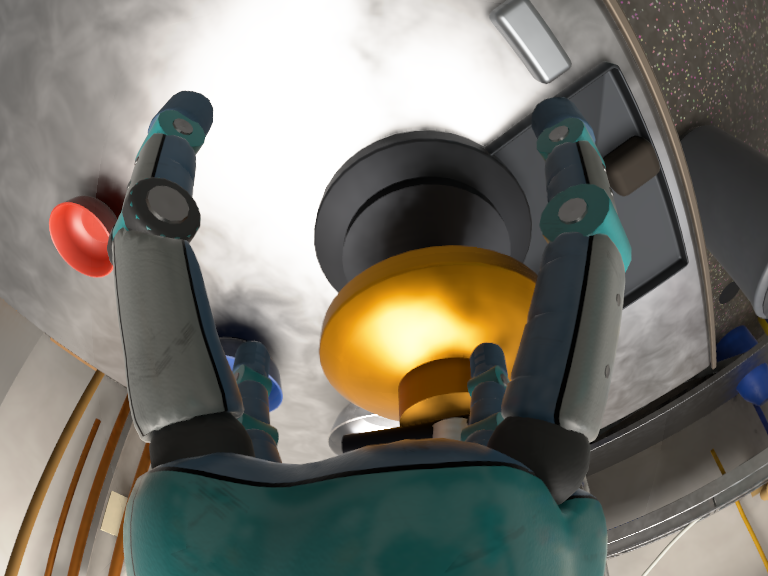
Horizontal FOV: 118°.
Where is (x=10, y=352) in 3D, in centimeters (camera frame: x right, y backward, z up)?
(-159.7, -100.5, -27.6)

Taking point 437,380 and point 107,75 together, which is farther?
point 107,75

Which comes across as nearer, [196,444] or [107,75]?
[196,444]

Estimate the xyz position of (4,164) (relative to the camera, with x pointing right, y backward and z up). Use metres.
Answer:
(-0.430, -0.248, 0.140)

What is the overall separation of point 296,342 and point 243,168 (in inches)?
8.55

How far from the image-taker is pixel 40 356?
1.448m

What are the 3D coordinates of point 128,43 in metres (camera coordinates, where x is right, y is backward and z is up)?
(-0.204, -0.203, 0.195)

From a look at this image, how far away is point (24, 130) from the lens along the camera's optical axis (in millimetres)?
230

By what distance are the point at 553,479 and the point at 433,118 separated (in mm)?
270

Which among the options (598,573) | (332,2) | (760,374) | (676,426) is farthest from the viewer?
(676,426)

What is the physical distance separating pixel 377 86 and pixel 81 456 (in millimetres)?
2104

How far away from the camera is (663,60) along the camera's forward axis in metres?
0.804

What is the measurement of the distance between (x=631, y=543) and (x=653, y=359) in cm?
176.7

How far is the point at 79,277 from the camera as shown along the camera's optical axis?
0.358 m

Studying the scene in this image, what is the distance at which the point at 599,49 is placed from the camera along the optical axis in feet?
0.703

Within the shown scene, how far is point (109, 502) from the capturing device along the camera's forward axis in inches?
40.85

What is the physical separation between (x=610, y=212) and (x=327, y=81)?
246 millimetres

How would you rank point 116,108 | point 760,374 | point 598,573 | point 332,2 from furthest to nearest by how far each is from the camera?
point 760,374 → point 116,108 → point 332,2 → point 598,573

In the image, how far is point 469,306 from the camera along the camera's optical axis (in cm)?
17.6

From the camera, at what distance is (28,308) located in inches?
15.58

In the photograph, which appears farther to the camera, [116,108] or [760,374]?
[760,374]

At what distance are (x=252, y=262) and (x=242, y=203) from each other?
0.215ft

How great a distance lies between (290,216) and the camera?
31.8 centimetres
